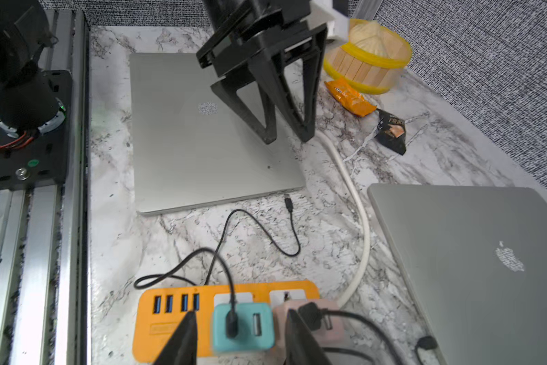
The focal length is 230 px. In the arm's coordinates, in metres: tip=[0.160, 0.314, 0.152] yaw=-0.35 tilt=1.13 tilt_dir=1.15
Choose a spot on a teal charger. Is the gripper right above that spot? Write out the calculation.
Teal charger: pixel (256, 337)
Where the gripper would land: (227, 345)
Offset right in the image: about 0.019 m
Offset up in the image: about 0.005 m
Image right, in the arm's axes = (cos(yaw), sin(yaw)) = (cos(-0.35), sin(-0.35)) = (0.939, -0.343)
Image up, in the arm's axes = (-sin(yaw), cos(yaw)) = (0.343, 0.939)
Move = offset right * image right + offset up * image up = 0.019 * (0.939, -0.343) + 0.005 * (0.343, 0.939) = (0.020, -0.002) m
Goal = tip + move = (0.160, 0.314) + (0.020, -0.002) = (0.180, 0.312) m
Length of the move = sqrt(0.020^2 + (-0.002)^2) = 0.02010 m
Lined up (within 0.02 m)? 0.02010 >= 0.02, so no
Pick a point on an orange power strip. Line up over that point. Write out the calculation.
Orange power strip: pixel (164, 304)
Where the gripper would land: (227, 345)
Offset right in the image: about -0.048 m
Offset up in the image: about 0.030 m
Image right, in the arm's axes = (cos(yaw), sin(yaw)) = (cos(-0.35), sin(-0.35)) = (0.939, -0.343)
Image up, in the arm's axes = (-sin(yaw), cos(yaw)) = (0.343, 0.939)
Move = offset right * image right + offset up * image up = -0.048 * (0.939, -0.343) + 0.030 * (0.343, 0.939) = (-0.035, 0.045) m
Goal = tip + move = (0.160, 0.314) + (-0.035, 0.045) = (0.125, 0.359) m
Length of the move = sqrt((-0.035)^2 + 0.045^2) = 0.057 m
Lined up before the move (within 0.02 m)? 0.057 >= 0.02, so no
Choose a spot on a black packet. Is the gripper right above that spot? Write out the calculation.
Black packet: pixel (392, 131)
Where the gripper would land: (227, 345)
Offset right in the image: about 0.271 m
Offset up in the image: about 0.303 m
Image right, in the arm's axes = (cos(yaw), sin(yaw)) = (cos(-0.35), sin(-0.35)) = (0.939, -0.343)
Image up, in the arm's axes = (-sin(yaw), cos(yaw)) = (0.343, 0.939)
Move = offset right * image right + offset up * image up = 0.271 * (0.939, -0.343) + 0.303 * (0.343, 0.939) = (0.358, 0.192) m
Goal = tip + move = (0.160, 0.314) + (0.358, 0.192) = (0.518, 0.506) m
Length of the move = sqrt(0.358^2 + 0.192^2) = 0.406 m
Lined up (within 0.02 m)? 0.406 >= 0.02, so no
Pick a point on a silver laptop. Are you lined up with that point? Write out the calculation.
Silver laptop: pixel (485, 248)
Where the gripper would land: (227, 345)
Offset right in the image: about 0.342 m
Offset up in the image: about 0.117 m
Image right, in the arm's axes = (cos(yaw), sin(yaw)) = (cos(-0.35), sin(-0.35)) = (0.939, -0.343)
Image up, in the arm's axes = (-sin(yaw), cos(yaw)) = (0.343, 0.939)
Move = offset right * image right + offset up * image up = 0.342 * (0.939, -0.343) + 0.117 * (0.343, 0.939) = (0.361, -0.007) m
Goal = tip + move = (0.160, 0.314) + (0.361, -0.007) = (0.521, 0.307) m
Length of the move = sqrt(0.361^2 + (-0.007)^2) = 0.361 m
Lined up (within 0.02 m)? 0.361 >= 0.02, so no
